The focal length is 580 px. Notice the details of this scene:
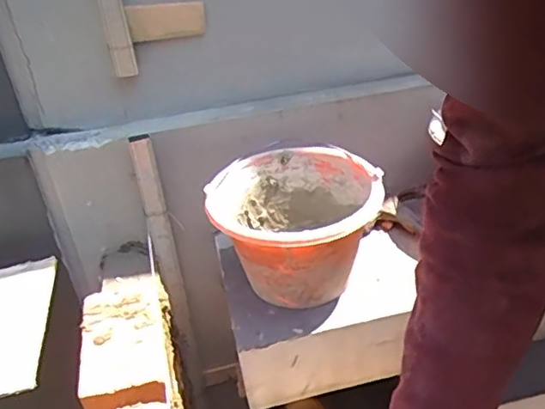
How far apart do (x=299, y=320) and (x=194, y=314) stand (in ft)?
1.073

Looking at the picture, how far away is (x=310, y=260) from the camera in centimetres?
77.9

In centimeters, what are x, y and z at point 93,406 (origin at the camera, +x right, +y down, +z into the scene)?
(-19.9, 22.5, 64.6)

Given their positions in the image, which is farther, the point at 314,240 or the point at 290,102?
the point at 290,102

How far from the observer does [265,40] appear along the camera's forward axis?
1.033 m

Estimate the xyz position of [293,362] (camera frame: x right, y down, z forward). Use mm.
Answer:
(29, 220, 809)

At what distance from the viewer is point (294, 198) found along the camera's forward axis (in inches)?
37.00

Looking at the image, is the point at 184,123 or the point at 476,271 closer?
the point at 476,271

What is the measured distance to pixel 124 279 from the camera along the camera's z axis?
3.069 feet

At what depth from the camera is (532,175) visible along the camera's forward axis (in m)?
0.345

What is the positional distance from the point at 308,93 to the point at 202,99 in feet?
0.605

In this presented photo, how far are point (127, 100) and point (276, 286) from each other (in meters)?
0.377

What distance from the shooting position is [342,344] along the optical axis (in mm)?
814

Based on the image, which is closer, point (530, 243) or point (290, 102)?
point (530, 243)

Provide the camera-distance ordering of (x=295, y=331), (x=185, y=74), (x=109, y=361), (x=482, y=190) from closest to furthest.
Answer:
(x=482, y=190)
(x=109, y=361)
(x=295, y=331)
(x=185, y=74)

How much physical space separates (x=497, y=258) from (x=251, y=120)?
2.141ft

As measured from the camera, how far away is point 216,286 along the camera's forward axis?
108.4 centimetres

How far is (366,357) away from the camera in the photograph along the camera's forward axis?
2.745 feet

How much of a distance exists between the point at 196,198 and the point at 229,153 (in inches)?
3.73

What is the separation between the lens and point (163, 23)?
2.857 ft

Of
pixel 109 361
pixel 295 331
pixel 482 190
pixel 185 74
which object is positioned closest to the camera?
pixel 482 190

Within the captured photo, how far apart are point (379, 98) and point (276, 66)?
0.622ft

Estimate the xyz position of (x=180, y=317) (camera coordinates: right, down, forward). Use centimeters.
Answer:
(-17.0, 20.8, 107.0)
